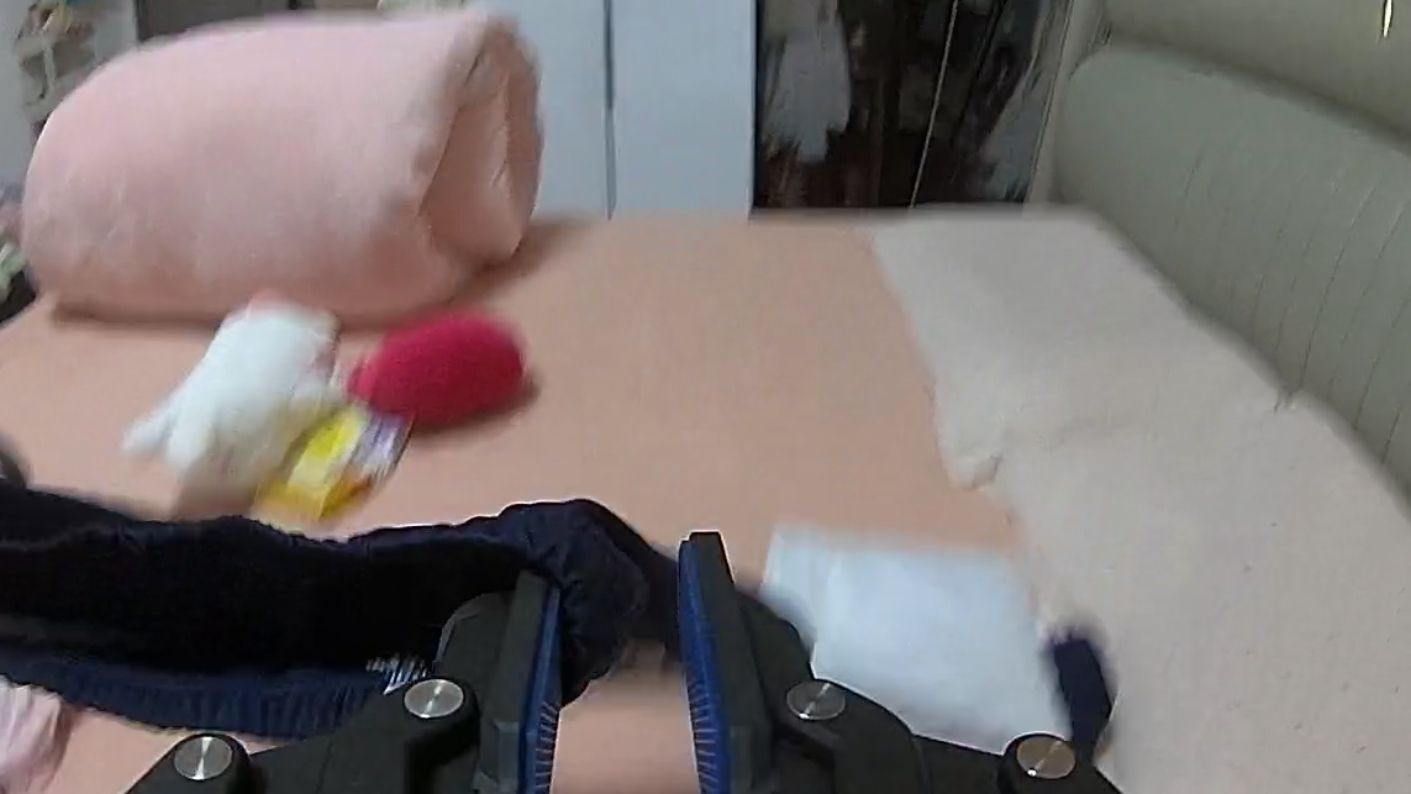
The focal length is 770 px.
the red cushion seen at (458,366) actual length = 18.6 centimetres
the red cushion seen at (458,366) grasp width = 11.1 centimetres
sensor-to-pink bed sheet seen at (726,377) distance = 88.9 centimetres
the pink bed sheet seen at (726,377) → the red cushion seen at (458,366) length = 31.1 centimetres
